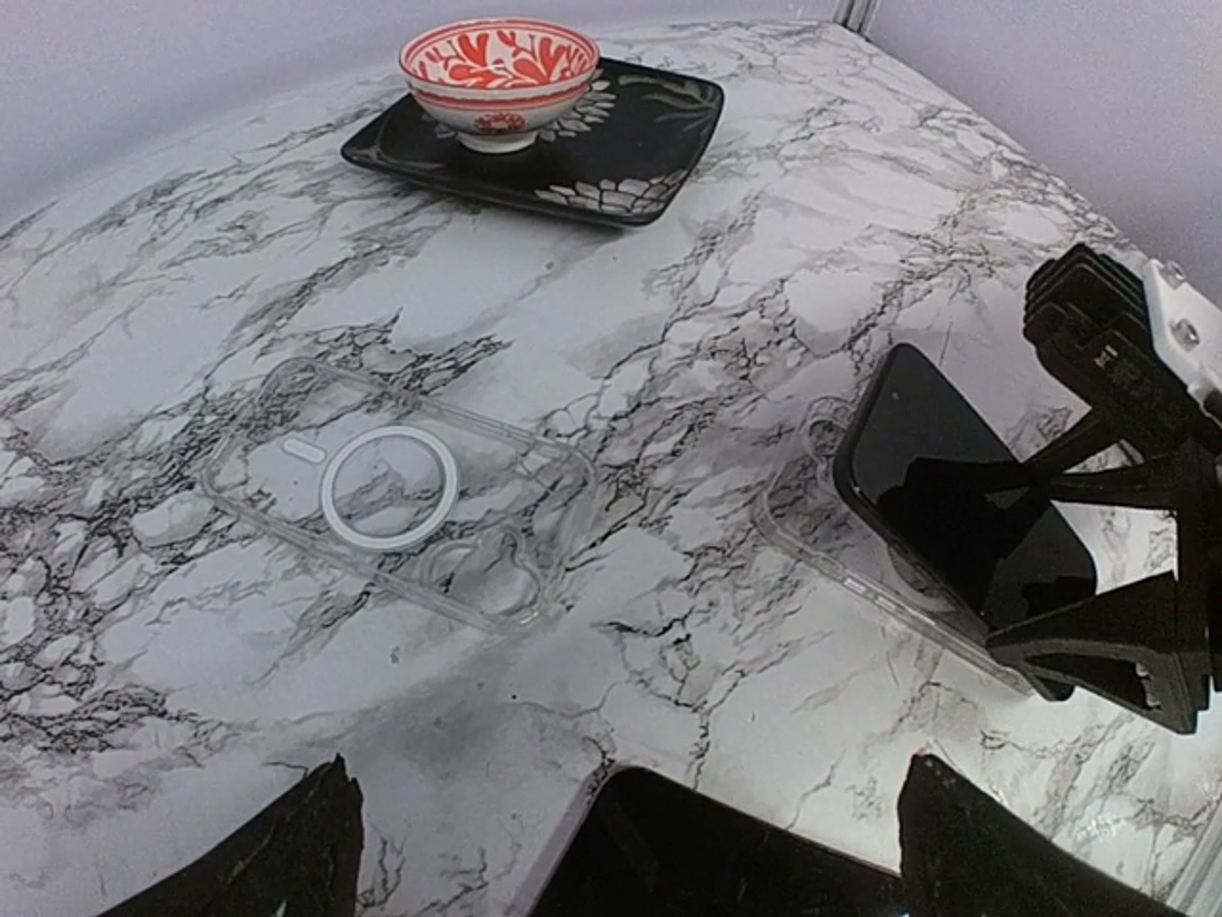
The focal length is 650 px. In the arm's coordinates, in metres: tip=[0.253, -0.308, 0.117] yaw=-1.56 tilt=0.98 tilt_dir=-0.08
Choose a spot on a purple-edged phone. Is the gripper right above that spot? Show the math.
Purple-edged phone: pixel (745, 862)
Going straight down, the gripper lands at: (588, 816)
Error right in the image ≈ 0.050 m
Error up in the image ≈ -0.017 m
Image right, in the arm's axes = (cos(yaw), sin(yaw)) = (cos(-1.56), sin(-1.56)) = (0.011, -1.000)
Image up, in the arm's axes = (-sin(yaw), cos(yaw)) = (1.000, 0.011)
Move = error right * image right + error up * image up = 0.050 * (0.011, -1.000) + (-0.017) * (1.000, 0.011) = (-0.016, -0.050) m
Goal = tip + move = (0.253, -0.308) + (-0.016, -0.050) = (0.237, -0.358) m
Length of the move = sqrt((-0.016)^2 + (-0.050)^2) = 0.052 m
Lined up (within 0.02 m)? 0.052 >= 0.02, so no
